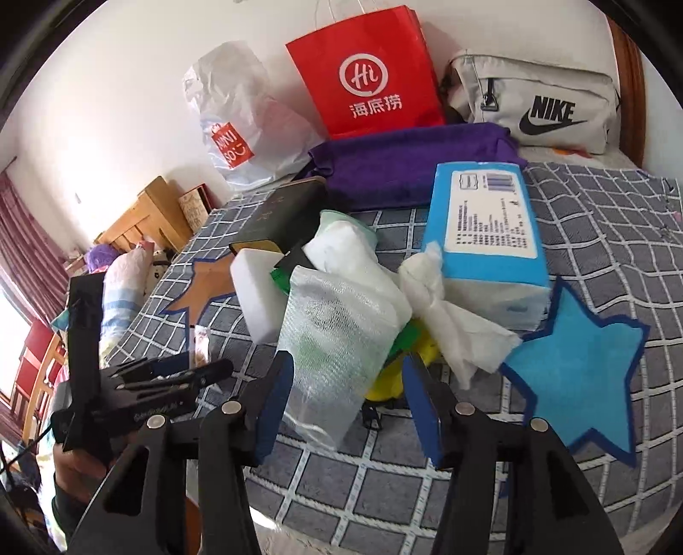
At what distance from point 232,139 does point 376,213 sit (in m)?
0.338

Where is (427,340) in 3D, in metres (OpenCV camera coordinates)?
(0.048, 0.030, 0.151)

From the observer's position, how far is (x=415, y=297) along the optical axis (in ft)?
0.473

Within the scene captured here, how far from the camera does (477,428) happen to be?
0.065 meters

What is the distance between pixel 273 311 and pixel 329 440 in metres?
0.102

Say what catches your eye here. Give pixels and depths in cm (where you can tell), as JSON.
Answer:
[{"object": "white foam block", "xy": [256, 295], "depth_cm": 19.5}, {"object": "translucent white mesh pouch", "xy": [337, 342]}, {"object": "folded purple towel", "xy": [410, 167], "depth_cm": 36.1}, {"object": "blue tissue pack", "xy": [487, 231], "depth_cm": 15.9}]

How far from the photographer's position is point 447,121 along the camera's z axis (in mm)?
380

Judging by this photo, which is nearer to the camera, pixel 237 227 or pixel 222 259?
pixel 222 259

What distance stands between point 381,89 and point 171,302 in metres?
0.502

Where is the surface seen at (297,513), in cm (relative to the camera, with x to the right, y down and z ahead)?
(-3.4, 15.1, 12.8)

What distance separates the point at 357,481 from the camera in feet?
0.450

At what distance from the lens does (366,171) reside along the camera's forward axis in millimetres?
392

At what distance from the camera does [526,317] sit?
0.490ft

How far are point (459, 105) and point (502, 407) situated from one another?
46.7 centimetres

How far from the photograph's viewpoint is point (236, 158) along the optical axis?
1.471ft

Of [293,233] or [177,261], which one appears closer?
[293,233]

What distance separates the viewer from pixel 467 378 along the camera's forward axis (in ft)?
0.463

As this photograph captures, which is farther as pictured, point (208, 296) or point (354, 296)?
point (208, 296)
